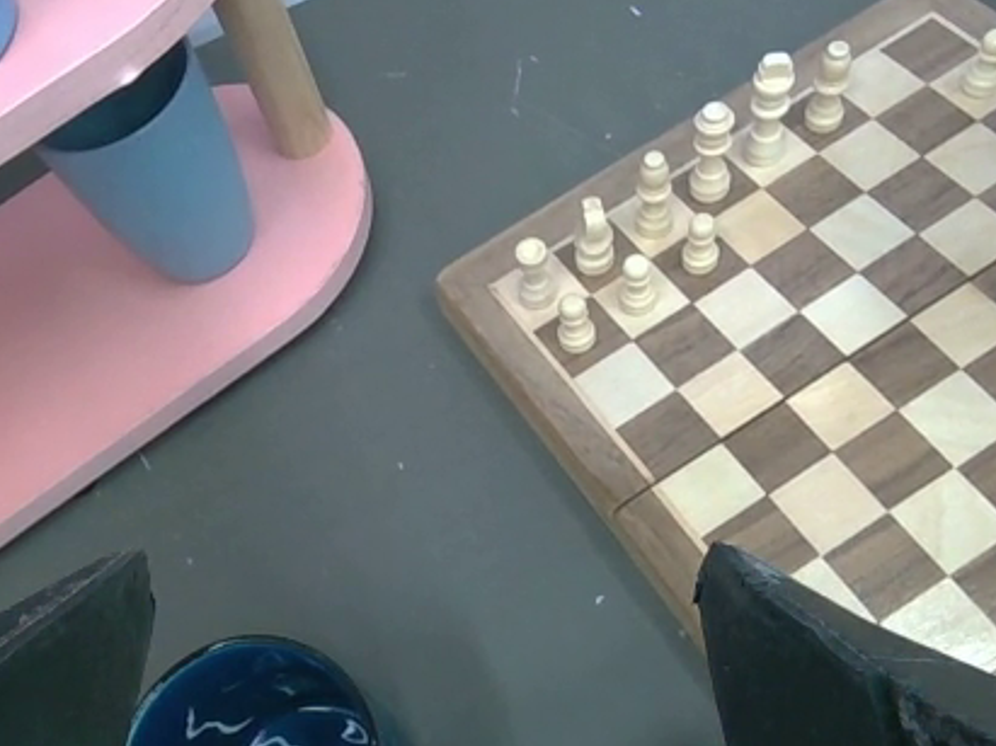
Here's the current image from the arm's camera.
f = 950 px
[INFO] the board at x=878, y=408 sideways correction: right: 18cm
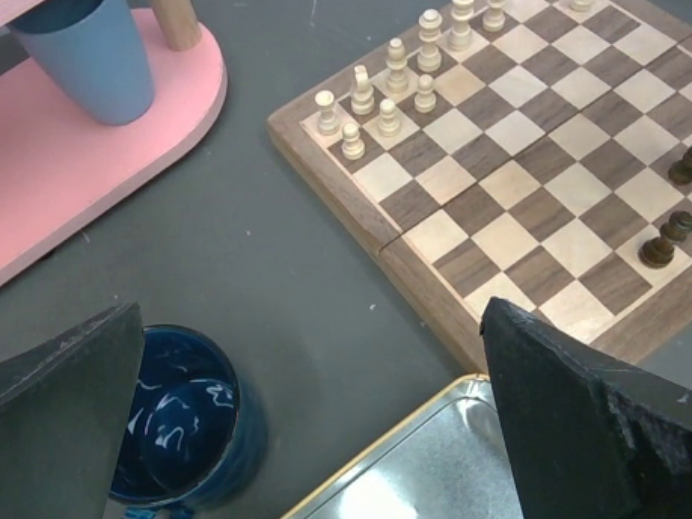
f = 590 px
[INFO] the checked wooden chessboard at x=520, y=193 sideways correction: right: 14cm
